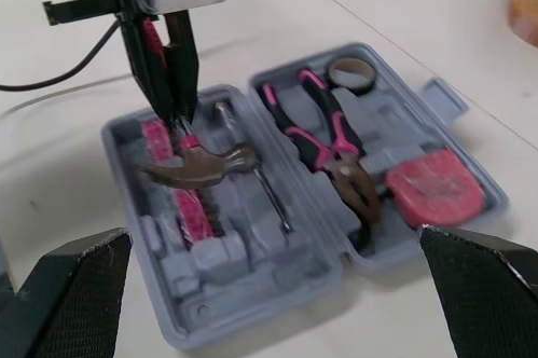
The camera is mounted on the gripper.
Dragging the mouse pointer from the pink tape measure to the tape roll in this image, which way would it move, left or right?
Answer: left
From the camera's view, a person staring at the pink tape measure hears 'look at the tape roll'. Which way do they turn, left or right?
Answer: left
